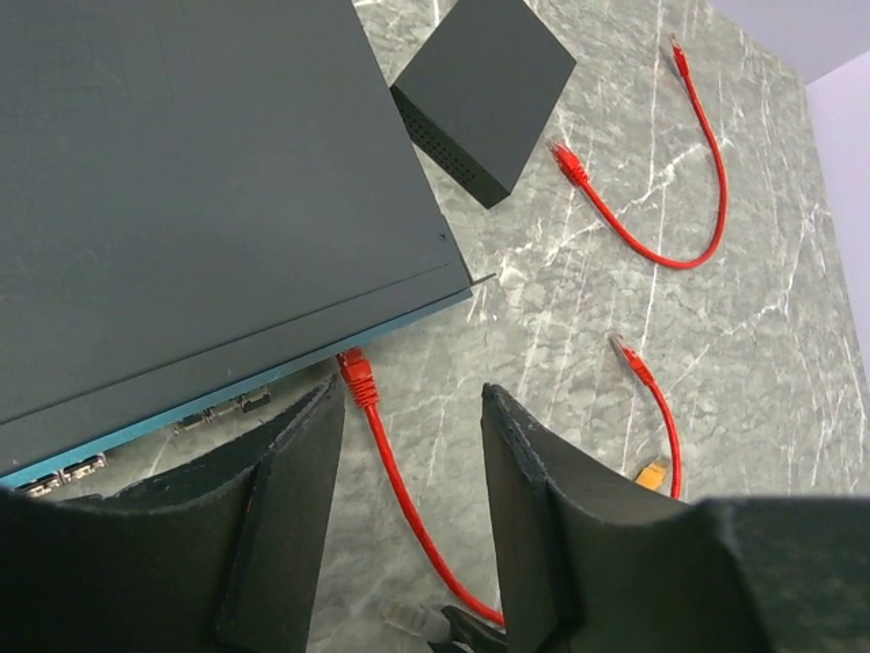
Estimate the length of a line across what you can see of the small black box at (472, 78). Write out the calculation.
True size ≈ 9.8 cm
Endpoints: (427, 42), (540, 133)
Apparent size = √((540 - 427)² + (133 - 42)²) = 145 px
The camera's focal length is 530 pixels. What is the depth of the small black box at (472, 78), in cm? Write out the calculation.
Distance = focal length · true size / apparent size = 530 · 9.8 / 145 = 35.8 cm
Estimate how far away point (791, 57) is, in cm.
73.2
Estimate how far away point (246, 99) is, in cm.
23.8
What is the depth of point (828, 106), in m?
0.756
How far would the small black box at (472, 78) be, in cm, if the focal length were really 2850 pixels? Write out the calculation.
Distance = focal length · true size / apparent size = 2850 · 9.8 / 145 = 192.6 cm
